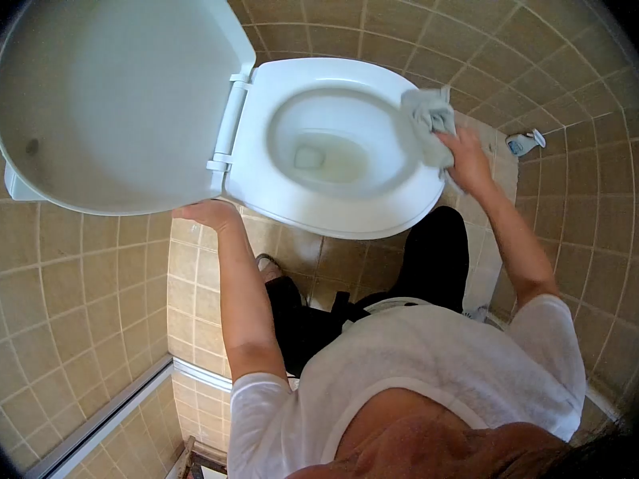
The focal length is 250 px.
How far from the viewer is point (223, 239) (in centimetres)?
36.9

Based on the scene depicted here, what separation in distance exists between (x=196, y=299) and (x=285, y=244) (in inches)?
17.40

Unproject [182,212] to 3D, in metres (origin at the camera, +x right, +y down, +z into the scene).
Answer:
(-0.199, -0.039, 0.316)

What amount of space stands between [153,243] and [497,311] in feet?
4.496

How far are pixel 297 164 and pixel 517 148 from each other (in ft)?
2.797

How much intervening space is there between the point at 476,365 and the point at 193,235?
0.942 metres

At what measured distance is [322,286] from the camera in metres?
0.845

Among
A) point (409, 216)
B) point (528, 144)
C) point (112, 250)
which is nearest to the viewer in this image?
point (409, 216)

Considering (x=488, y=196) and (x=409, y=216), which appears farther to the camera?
(x=409, y=216)

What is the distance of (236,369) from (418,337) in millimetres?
262

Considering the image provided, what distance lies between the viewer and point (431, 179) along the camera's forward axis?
0.407m

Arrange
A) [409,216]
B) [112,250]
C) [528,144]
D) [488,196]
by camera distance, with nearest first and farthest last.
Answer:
[488,196] → [409,216] → [112,250] → [528,144]

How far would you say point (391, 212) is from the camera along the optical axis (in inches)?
17.85

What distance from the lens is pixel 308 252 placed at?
82.5cm

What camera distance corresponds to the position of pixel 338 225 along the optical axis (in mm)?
463

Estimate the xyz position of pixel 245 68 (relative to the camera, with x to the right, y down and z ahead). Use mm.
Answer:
(-144, -342, 383)

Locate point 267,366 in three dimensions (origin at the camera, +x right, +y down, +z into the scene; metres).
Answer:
(-0.075, 0.186, 0.317)

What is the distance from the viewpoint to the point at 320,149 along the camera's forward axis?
64.0 centimetres

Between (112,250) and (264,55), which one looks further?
(264,55)

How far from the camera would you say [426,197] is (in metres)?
0.418

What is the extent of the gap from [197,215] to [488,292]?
40.17 inches

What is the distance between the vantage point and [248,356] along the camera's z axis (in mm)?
322
